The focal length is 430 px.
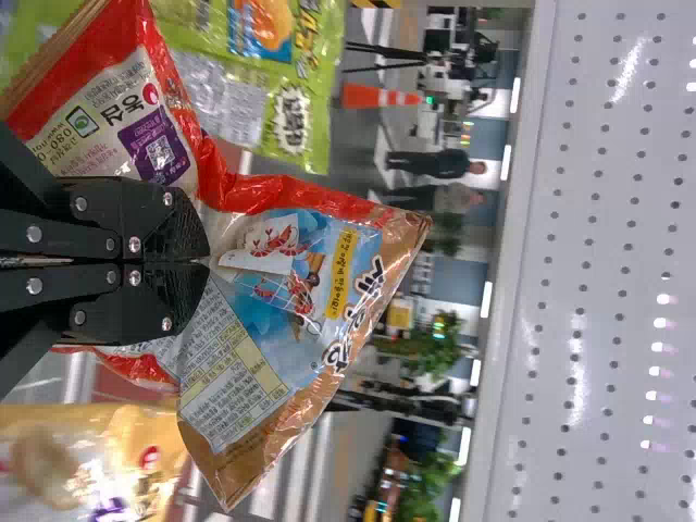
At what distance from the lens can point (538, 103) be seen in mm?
303

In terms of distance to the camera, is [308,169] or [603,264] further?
[308,169]

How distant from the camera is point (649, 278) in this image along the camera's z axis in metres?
0.28

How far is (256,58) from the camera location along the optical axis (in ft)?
1.03

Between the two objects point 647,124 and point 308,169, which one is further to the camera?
point 308,169

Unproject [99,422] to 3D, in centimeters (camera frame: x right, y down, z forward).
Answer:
(-16.3, 10.6, 27.3)

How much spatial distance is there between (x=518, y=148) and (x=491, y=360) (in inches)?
5.98

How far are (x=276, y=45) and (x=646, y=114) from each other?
0.27 m

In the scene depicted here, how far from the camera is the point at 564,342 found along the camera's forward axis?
291 millimetres

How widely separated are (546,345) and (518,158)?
0.13 metres

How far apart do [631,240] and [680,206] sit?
38 millimetres

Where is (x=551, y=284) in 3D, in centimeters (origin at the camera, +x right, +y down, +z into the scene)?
(13.8, 1.8, 29.5)

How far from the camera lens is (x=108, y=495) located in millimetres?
267

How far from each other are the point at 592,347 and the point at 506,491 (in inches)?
4.52

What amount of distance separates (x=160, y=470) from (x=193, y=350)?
19.6 centimetres

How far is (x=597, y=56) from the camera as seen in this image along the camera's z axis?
0.974ft

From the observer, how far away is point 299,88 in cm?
33.5

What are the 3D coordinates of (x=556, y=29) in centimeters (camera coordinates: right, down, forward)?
(14.5, -16.4, 30.3)

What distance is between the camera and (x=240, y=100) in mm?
314

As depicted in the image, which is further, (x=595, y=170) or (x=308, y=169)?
(x=308, y=169)

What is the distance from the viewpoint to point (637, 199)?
11.33 inches
